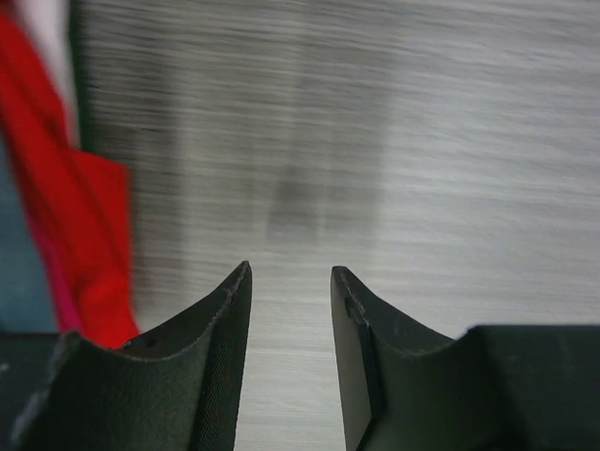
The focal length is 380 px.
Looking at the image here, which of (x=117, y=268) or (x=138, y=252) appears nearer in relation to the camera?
(x=117, y=268)

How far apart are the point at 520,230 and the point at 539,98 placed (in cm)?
5.7

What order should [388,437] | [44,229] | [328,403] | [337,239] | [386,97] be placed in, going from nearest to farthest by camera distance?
[388,437]
[44,229]
[386,97]
[337,239]
[328,403]

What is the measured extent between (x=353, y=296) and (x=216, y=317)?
0.039 meters

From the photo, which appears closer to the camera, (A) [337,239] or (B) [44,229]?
(B) [44,229]

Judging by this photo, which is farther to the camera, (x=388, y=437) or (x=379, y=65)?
(x=379, y=65)

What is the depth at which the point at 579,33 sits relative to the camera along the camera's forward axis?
0.131 m

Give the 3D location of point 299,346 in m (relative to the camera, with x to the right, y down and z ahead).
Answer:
(0.000, 0.064, 0.199)

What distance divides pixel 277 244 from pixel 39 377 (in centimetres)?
13.8

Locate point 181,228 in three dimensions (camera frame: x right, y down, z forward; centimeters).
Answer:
(-5.1, 0.1, 16.5)

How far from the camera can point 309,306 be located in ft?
0.612

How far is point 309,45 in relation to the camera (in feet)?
0.432

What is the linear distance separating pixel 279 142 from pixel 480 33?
0.263 ft

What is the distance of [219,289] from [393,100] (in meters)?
0.092

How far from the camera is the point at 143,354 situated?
2.61 inches

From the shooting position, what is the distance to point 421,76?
137mm

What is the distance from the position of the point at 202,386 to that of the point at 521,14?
0.492 feet

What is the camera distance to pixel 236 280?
124mm

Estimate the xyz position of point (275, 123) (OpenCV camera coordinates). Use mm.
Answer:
(-9, -38, 144)

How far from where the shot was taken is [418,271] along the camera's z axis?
17.8cm

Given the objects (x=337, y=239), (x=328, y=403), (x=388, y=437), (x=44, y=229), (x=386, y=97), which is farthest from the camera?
(x=328, y=403)

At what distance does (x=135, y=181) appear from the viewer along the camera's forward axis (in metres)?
0.155

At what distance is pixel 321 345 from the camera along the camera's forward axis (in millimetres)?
199
